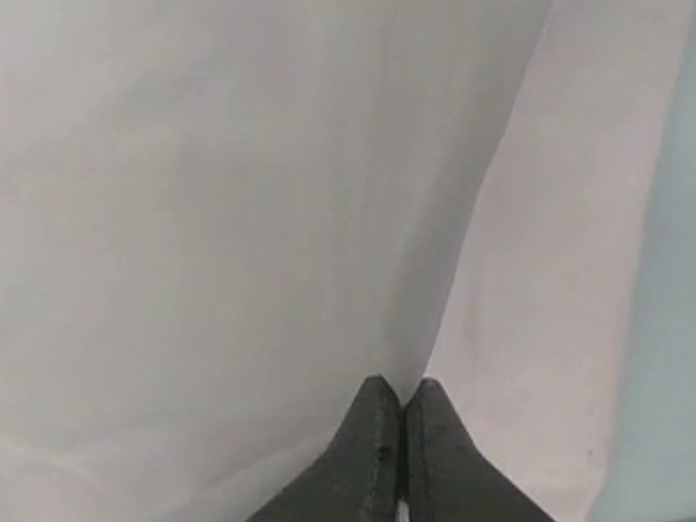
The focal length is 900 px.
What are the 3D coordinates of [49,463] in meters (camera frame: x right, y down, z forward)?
(-0.083, 0.056, 0.253)

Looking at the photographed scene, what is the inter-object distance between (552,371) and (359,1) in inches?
5.43

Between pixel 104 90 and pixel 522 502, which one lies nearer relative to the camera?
pixel 522 502

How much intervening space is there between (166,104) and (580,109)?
115 millimetres

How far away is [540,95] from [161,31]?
10.3 cm

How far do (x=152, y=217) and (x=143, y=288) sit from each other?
20 mm

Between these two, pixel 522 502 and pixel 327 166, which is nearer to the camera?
pixel 522 502

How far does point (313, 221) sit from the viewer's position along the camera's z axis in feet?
0.790

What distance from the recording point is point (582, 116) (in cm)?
25.5

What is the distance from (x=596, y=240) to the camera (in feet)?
0.908

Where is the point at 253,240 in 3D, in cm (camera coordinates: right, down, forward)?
(-2.4, -0.5, 24.0)

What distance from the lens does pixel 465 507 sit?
0.089 meters

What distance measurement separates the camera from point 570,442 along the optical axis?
1.006ft

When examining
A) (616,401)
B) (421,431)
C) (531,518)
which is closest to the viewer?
(531,518)

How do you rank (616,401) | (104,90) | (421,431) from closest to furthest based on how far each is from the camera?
1. (421,431)
2. (104,90)
3. (616,401)

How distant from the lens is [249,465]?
0.264 meters

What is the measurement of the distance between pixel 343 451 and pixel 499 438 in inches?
7.92

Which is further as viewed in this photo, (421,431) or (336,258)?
(336,258)

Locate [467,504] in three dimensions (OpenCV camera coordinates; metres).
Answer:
(0.012, 0.024, 0.089)

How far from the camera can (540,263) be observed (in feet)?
0.894

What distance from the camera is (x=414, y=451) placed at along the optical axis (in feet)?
0.351

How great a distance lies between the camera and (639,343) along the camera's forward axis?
1.023 feet

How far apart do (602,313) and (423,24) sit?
120mm
